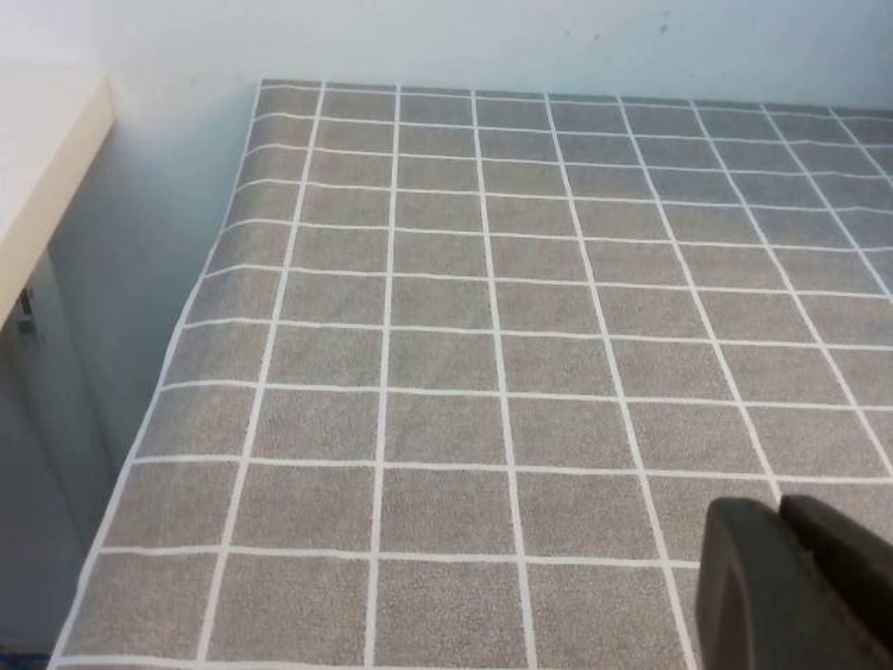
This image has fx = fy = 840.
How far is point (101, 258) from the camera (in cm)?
66.3
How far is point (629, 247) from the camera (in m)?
0.449
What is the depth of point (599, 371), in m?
0.372
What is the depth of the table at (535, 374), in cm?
36.9
